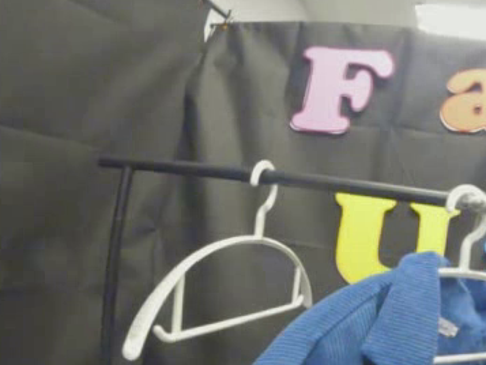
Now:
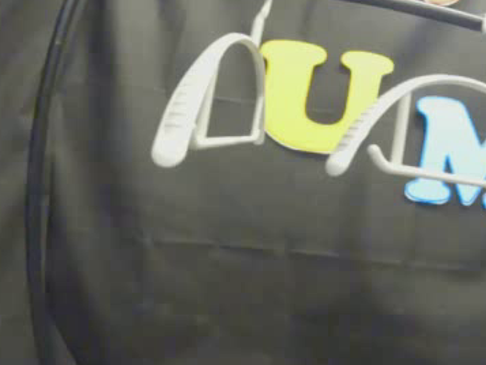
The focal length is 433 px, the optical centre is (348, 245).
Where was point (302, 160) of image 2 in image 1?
hidden
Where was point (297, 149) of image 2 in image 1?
hidden
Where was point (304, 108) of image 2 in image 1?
[376, 252]
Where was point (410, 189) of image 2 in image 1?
hidden
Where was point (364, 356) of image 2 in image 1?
out of view
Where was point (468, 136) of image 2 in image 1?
out of view
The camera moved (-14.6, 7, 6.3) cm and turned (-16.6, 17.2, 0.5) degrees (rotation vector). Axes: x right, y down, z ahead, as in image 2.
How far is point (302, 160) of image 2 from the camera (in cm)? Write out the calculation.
Match in image 1: hidden, so can't triangulate
Estimated depth ≈ 101.3 cm
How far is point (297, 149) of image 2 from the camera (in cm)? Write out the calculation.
Match in image 1: hidden, so can't triangulate
Estimated depth ≈ 102.9 cm
